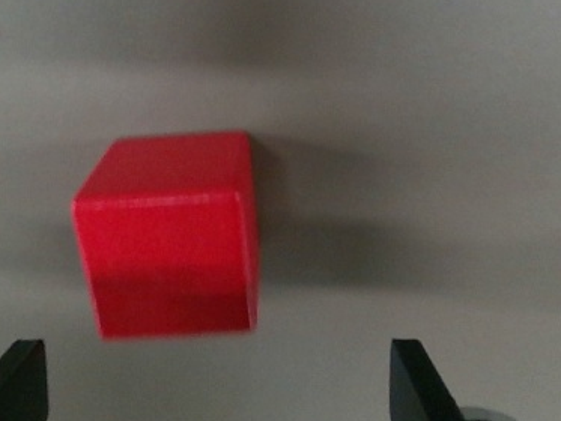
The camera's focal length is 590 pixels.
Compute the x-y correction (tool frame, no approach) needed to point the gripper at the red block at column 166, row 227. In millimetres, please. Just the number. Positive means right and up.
(-15, 35)

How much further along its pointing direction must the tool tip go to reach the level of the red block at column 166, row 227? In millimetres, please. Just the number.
6

